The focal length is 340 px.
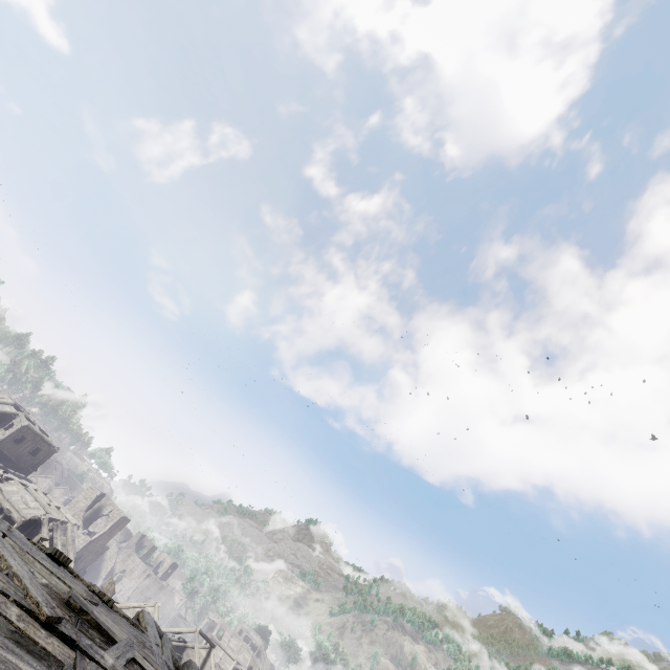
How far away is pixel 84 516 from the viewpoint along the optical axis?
4944 centimetres

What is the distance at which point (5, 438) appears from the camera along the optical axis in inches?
1379

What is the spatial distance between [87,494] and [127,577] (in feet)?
133

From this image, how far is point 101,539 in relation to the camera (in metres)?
46.1

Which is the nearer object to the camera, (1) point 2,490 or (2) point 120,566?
(1) point 2,490

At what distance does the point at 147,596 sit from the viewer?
70.9m

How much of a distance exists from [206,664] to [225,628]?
944 inches

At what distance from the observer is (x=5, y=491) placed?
2745 cm

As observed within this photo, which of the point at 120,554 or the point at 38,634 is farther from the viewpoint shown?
the point at 120,554

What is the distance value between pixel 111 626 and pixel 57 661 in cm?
215

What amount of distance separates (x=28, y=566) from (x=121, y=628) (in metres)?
2.39

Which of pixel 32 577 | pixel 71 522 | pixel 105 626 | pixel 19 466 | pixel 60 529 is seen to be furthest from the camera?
pixel 19 466

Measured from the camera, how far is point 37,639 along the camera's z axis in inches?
189

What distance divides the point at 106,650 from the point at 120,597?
90235 mm

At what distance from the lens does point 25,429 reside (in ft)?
119

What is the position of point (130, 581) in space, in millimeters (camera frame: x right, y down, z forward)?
(-43758, 52712, 71625)

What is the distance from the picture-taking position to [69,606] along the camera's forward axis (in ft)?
20.3

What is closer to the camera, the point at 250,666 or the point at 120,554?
the point at 250,666

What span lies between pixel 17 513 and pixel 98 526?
2074 inches

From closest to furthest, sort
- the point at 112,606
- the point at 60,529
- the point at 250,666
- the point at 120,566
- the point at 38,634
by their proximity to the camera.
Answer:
1. the point at 38,634
2. the point at 112,606
3. the point at 60,529
4. the point at 250,666
5. the point at 120,566

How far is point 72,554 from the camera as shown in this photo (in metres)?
31.8

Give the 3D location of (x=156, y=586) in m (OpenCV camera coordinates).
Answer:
(-38.43, 54.21, 72.12)

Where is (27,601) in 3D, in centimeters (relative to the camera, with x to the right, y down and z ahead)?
(-478, 414, 521)
